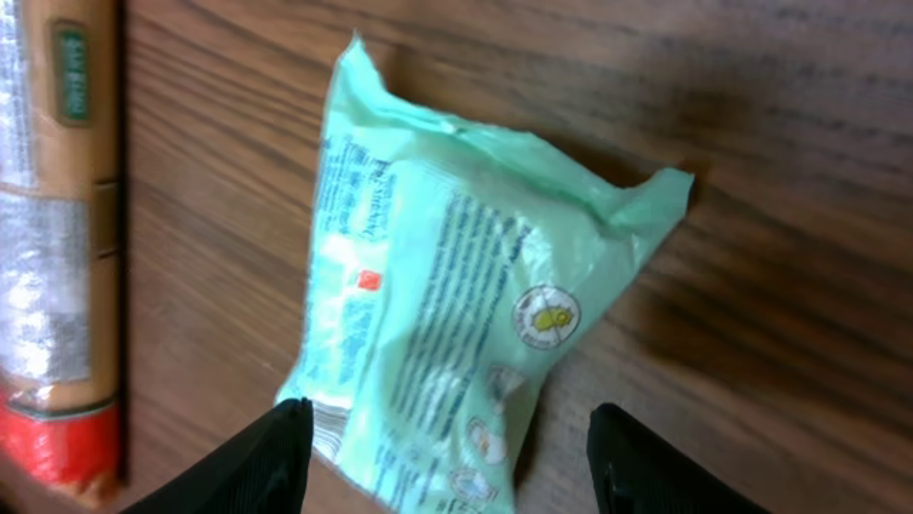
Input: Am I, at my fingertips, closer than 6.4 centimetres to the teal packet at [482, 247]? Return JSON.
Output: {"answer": true}
